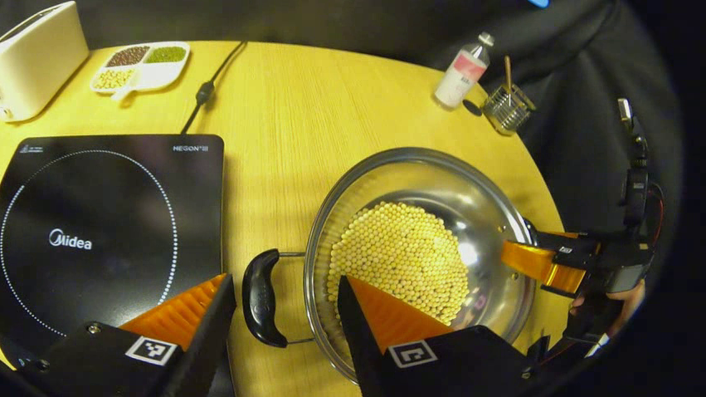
### What distance separates the worktop at (x=272, y=116) from the cooktop at (x=98, y=233)? Answer in m.
0.265

### What distance separates the spot at (x=292, y=33) from the spot at (x=339, y=184)? Answer in m.
0.417

### What distance separates the spot at (x=195, y=13) from the spot at (x=468, y=314)? Answer in m.
0.663

### What distance separates the spot at (x=255, y=154) from the spot at (x=222, y=12)? Answer in m.
0.340

